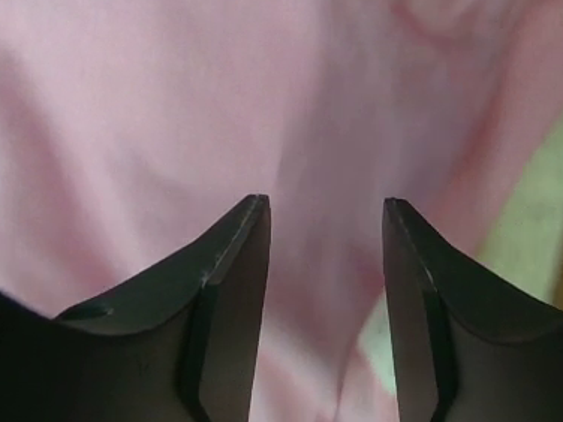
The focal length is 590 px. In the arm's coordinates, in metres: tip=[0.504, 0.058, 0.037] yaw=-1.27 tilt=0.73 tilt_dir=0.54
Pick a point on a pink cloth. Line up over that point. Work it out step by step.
Pink cloth: at (145, 3)
Going straight down, the gripper lands at: (336, 195)
Gap right in the image ≈ -0.055 m
Gap up in the image ≈ 0.054 m
Image right, in the arm's axes = (cos(yaw), sin(yaw)) = (cos(-1.27), sin(-1.27)) = (0.296, -0.955)
Image up, in the arm's axes = (-sin(yaw), cos(yaw)) = (0.955, 0.296)
Move = gap right × image right + gap up × image up = -0.055 × (0.296, -0.955) + 0.054 × (0.955, 0.296) = (0.035, 0.069) m
New position = tip + move = (0.504, 0.058) + (0.035, 0.069) = (0.539, 0.127) m
Distance to move = √(0.035² + 0.069²) = 0.077 m
Lined up before the move (within 0.02 m)? 0.077 ≥ 0.02, so no
